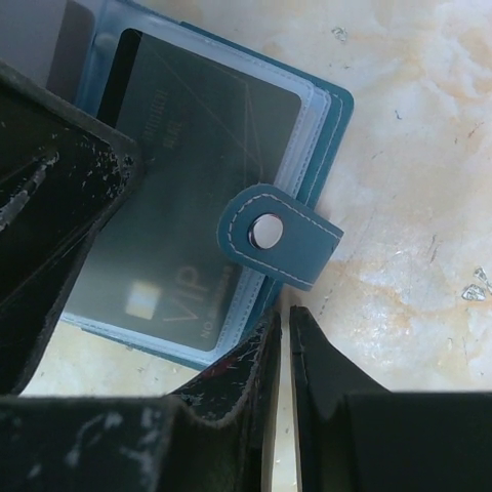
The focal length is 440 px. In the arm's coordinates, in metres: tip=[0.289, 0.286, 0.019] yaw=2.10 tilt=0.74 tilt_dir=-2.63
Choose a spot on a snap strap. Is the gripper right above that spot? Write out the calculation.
Snap strap: pixel (279, 236)
Spot straight below the gripper: (283, 307)
Gap right in the picture ≈ -0.002 m
Gap up in the picture ≈ 0.027 m
Picture right, in the arm's axes = (cos(yaw), sin(yaw)) = (cos(2.10), sin(2.10)) = (-0.505, 0.863)
Picture up, in the arm's axes = (-sin(yaw), cos(yaw)) = (-0.863, -0.505)
Move = gap right * picture right + gap up * picture up = -0.002 * (-0.505, 0.863) + 0.027 * (-0.863, -0.505) = (-0.022, -0.015) m
Goal = tip + move = (0.289, 0.286) + (-0.022, -0.015) = (0.267, 0.271) m
Length of the move = sqrt((-0.022)^2 + (-0.015)^2) = 0.027 m
Lined up (within 0.02 m)? 0.027 >= 0.02, so no
